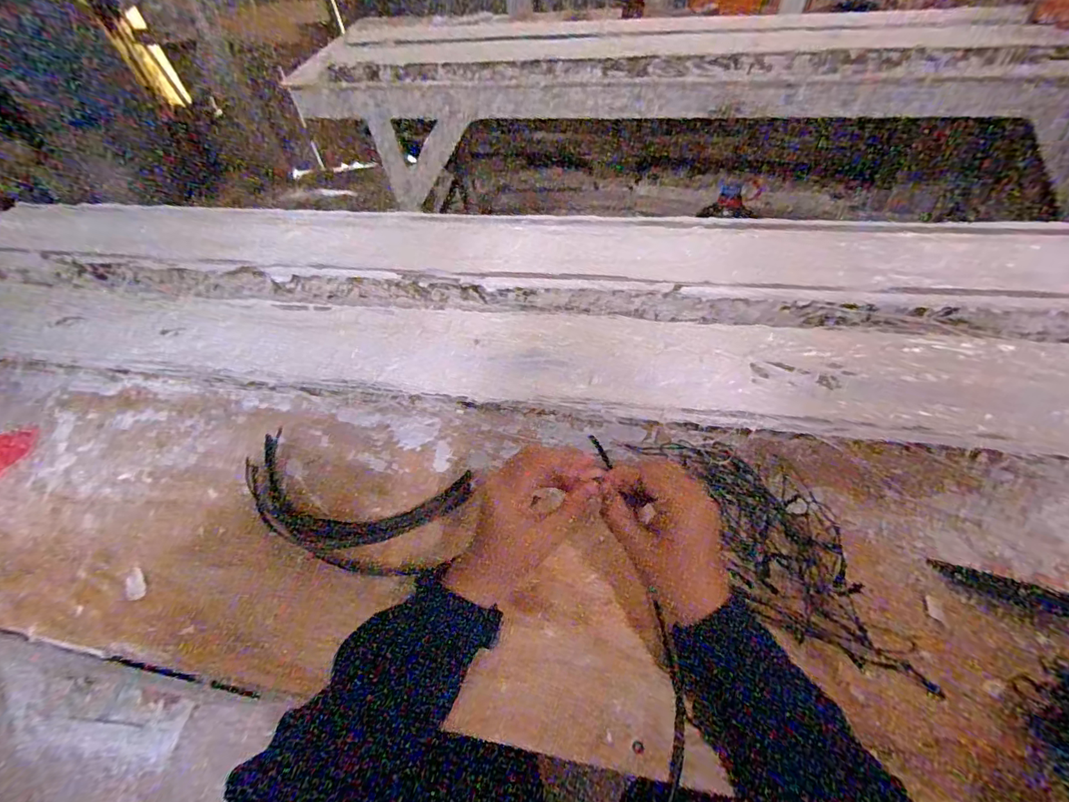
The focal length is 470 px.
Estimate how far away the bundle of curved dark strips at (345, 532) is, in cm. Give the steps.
Edges: (245, 461), (464, 504)
Real size ≈ 22.2 cm
Size in pixels = √((464 - 245)² + (504 - 461)²) = 223 px
Depth = focal length × real size / size in pixels = 470 × 22.2 / 223 = 46.8 cm
